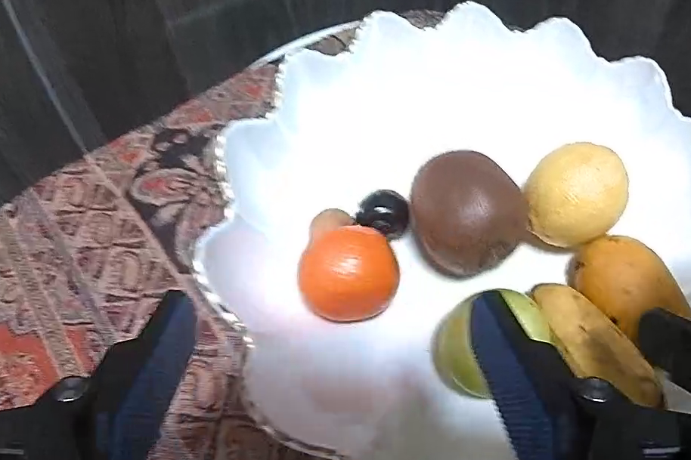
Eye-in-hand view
If the robot finishes with the orange at pixel column 348, row 275 and moves on to the kiwi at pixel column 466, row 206, is its sideways motion in the image to the right or left?
right
The kiwi is not as close as the orange at pixel column 348, row 275 to which side edge of the photo, left or right?
left
